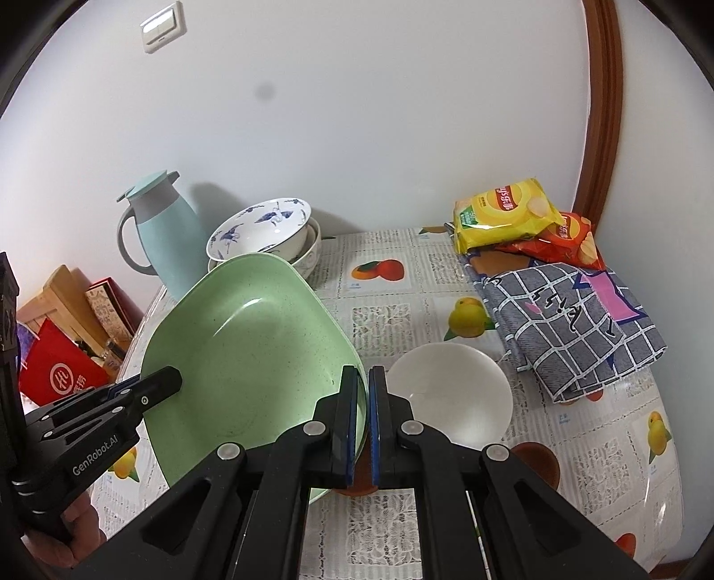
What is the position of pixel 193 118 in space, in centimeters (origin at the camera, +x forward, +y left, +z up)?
(33.5, 30.2, 33.0)

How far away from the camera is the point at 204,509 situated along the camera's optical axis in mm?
40

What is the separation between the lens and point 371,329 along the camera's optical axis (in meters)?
0.356

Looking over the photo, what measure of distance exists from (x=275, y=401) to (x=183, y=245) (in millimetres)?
394

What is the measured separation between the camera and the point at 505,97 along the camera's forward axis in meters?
0.332

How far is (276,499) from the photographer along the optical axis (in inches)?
1.83

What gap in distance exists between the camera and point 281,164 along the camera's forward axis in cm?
42.5

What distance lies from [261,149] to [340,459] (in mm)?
488

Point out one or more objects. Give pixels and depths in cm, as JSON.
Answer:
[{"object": "brown dish", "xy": [536, 460], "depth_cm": 19.4}, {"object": "plain white round bowl", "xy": [451, 393], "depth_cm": 26.4}, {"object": "grey checked cloth", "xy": [567, 330], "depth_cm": 27.7}]

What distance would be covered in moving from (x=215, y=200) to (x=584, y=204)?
0.787 metres

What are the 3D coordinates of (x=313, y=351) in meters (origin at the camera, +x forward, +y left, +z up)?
(0.143, 0.026, -0.025)

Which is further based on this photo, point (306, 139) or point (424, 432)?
point (306, 139)

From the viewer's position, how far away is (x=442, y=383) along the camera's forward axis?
10.57 inches

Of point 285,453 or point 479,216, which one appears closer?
point 285,453

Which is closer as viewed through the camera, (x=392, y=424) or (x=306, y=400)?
(x=392, y=424)

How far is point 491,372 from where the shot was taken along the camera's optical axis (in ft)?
0.783

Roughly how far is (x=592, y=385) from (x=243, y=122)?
641mm

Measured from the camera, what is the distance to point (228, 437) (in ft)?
0.440
